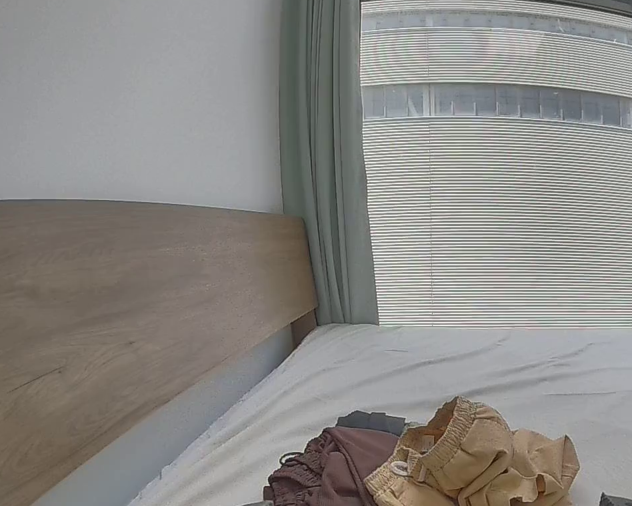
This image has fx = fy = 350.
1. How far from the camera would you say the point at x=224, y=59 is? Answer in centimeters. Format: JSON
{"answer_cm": 111}
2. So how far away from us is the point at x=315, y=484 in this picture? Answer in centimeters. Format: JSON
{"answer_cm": 42}
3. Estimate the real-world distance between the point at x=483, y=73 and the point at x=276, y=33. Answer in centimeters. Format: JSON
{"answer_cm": 93}
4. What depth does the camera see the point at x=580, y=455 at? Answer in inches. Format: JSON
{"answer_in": 16}
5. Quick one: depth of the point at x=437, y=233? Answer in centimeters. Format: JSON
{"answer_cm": 151}
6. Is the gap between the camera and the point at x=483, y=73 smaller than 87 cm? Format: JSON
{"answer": false}
